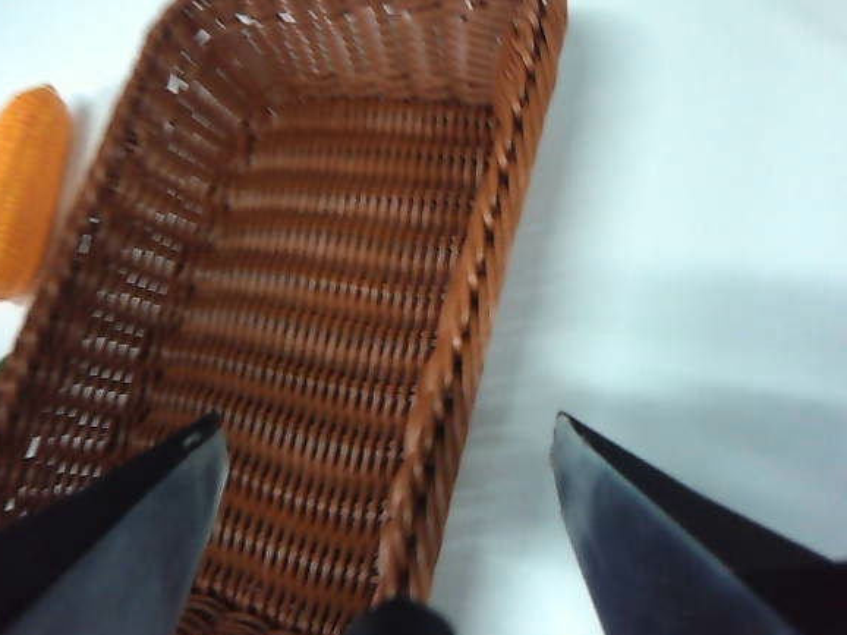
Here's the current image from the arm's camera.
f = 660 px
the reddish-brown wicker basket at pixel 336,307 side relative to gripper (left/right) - left
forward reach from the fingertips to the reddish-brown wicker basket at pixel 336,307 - 159 mm
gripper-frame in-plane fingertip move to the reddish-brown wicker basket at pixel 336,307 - 24 mm to the left and 32 mm down
